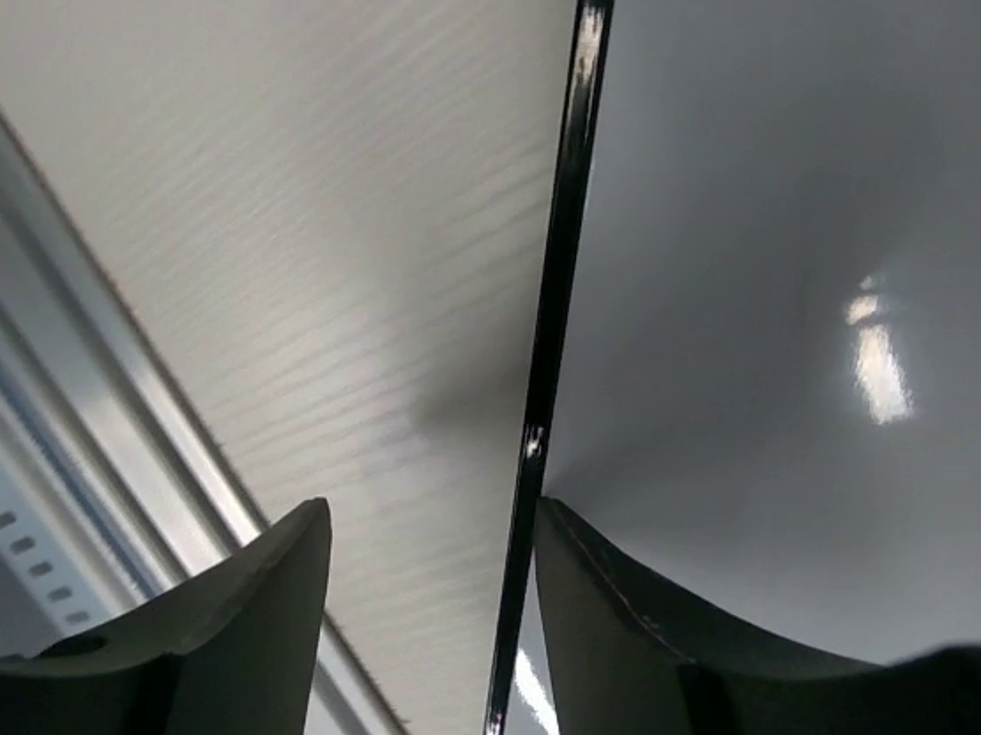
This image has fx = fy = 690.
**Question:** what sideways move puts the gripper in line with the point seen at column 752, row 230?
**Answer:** Right: 55 mm.

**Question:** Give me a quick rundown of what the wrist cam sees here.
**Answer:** Two dark gripper fingers reach in from the bottom, over a pale wood-grain surface. A glossy grey panel with a thin black edge fills the right side, with bright light reflections on it. A silver metal rail runs diagonally along the left.

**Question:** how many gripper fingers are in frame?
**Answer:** two

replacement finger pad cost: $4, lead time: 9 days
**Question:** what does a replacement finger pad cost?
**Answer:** A replacement finger pad costs $4.

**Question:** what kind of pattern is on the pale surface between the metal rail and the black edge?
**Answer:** faint wood-grain lines

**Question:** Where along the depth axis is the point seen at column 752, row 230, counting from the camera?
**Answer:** 116 mm.

